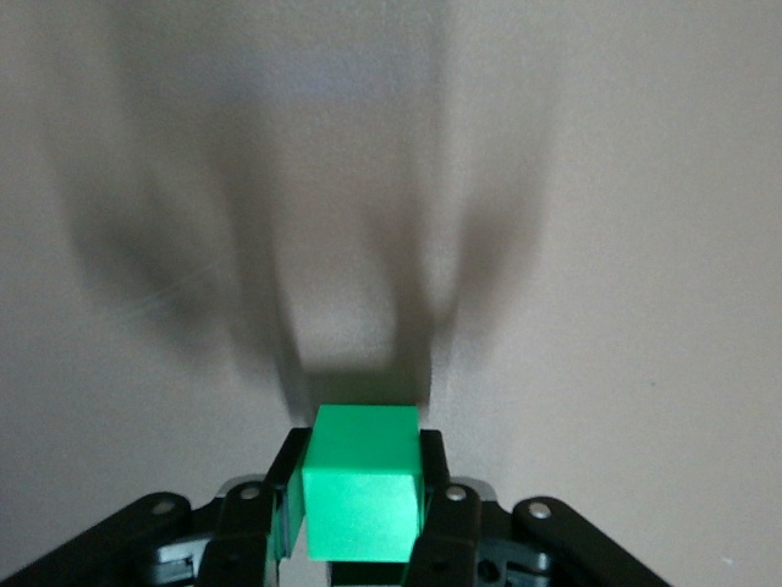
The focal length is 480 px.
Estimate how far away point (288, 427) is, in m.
0.175
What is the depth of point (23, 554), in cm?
19.7
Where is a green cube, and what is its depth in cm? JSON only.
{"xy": [363, 483], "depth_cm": 12.9}
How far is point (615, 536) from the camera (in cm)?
20.2
